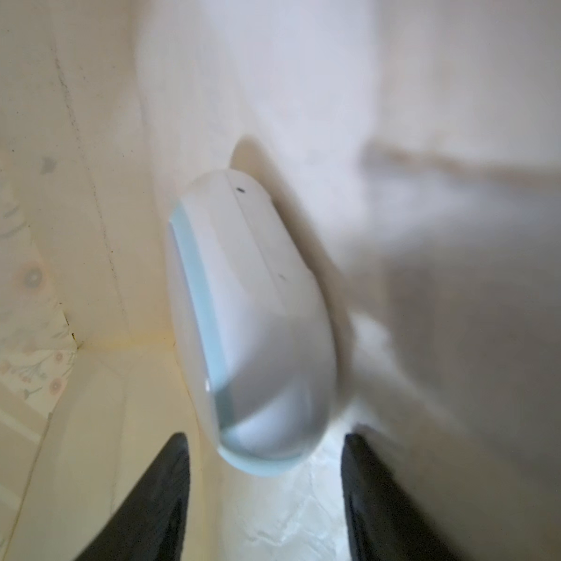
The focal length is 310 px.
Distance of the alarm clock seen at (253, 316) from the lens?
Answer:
Approx. 3 in.
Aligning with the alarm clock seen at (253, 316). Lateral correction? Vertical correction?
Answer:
Left 0 in / up 2 in.
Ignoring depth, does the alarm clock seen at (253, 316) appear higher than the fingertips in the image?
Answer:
Yes.
